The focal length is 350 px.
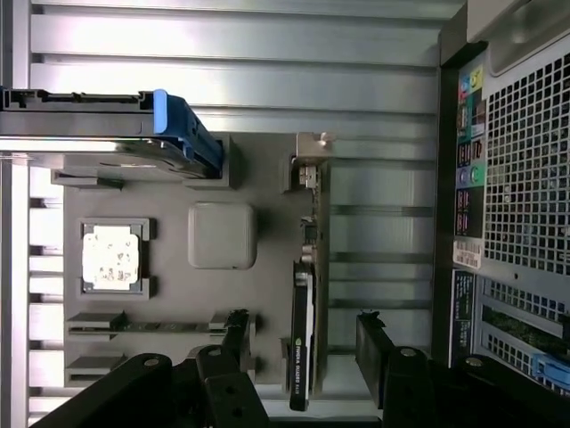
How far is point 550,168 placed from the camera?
7.21 inches

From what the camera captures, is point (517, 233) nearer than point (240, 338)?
No

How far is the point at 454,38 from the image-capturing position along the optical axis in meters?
0.26

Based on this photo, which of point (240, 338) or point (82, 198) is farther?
point (82, 198)

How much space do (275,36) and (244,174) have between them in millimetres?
119

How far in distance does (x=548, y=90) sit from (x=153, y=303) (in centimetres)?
30.5

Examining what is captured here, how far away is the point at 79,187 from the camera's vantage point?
0.28 meters

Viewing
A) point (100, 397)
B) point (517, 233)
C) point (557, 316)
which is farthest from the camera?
point (517, 233)

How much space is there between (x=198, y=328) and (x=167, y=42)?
23.6 centimetres

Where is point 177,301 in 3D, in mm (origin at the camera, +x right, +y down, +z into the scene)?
(-88, 69, 290)

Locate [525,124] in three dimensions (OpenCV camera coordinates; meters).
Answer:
(0.144, -0.056, 0.207)

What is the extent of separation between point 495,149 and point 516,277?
0.09m

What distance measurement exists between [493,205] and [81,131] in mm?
242

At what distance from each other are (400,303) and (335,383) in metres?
0.09

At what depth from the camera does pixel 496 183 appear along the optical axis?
23.1 cm

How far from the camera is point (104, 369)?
266 mm

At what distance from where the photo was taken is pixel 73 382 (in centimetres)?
26.6

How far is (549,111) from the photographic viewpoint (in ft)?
0.61

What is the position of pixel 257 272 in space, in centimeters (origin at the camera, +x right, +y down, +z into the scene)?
(-2.2, 4.5, 29.3)

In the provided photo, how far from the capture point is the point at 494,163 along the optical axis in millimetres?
233

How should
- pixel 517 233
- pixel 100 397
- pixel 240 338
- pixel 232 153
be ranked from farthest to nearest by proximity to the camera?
pixel 232 153 > pixel 517 233 > pixel 240 338 > pixel 100 397

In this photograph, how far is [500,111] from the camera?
0.23 m

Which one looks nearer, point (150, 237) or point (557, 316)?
point (557, 316)
